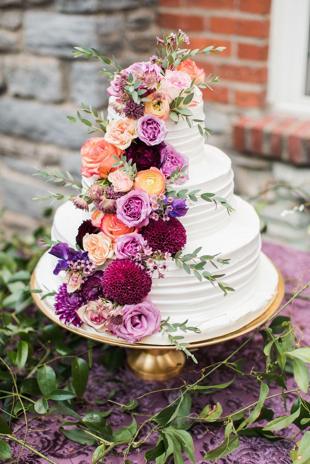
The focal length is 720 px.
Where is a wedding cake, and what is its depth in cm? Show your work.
Position in the image: (153, 216)
Edges: (158, 37), (161, 344)
Size in the image = sqrt((161 - 158)^2 + (344 - 37)^2) = 307 px
Actual size ≈ 46.5 cm
Depth = focal length * actual size / size in the image = 720 * 46.5 / 307 = 109.1 cm
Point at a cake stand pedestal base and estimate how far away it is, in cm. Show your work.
Position in the image: (156, 364)
Edges: (127, 363), (184, 364)
Size in the image = sqrt((184 - 127)^2 + (364 - 363)^2) = 57 px
Actual size ≈ 10.0 cm
Depth = focal length * actual size / size in the image = 720 * 10.0 / 57 = 126.3 cm
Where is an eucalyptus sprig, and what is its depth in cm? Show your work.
Position in the image: (196, 194)
Edges: (166, 187), (234, 209)
Size in the image = sqrt((234 - 166)^2 + (209 - 187)^2) = 71 px
Actual size ≈ 10.6 cm
Depth = focal length * actual size / size in the image = 720 * 10.6 / 71 = 107.5 cm
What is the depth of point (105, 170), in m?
1.092
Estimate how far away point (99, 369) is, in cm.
126.6
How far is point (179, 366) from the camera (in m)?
1.236
